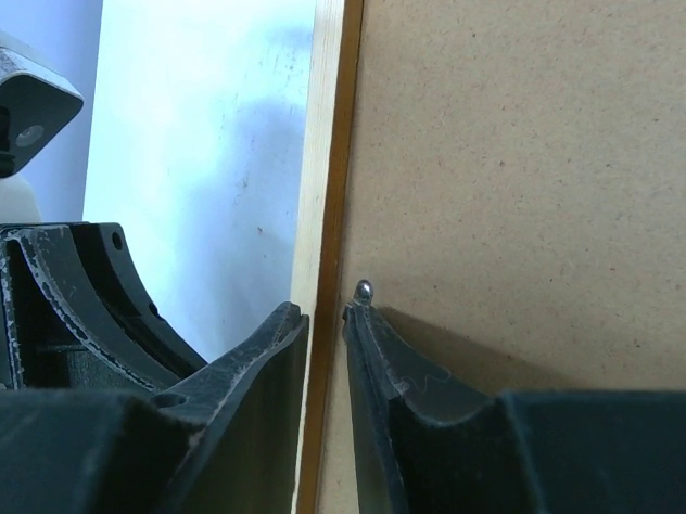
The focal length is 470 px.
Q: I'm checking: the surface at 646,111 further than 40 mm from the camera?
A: Yes
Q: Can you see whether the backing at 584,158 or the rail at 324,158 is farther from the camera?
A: rail
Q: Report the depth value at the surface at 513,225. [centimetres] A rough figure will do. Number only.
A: 12
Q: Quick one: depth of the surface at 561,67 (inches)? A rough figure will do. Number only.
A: 4
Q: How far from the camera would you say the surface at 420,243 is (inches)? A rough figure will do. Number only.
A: 5
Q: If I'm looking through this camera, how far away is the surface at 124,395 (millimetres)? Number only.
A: 35
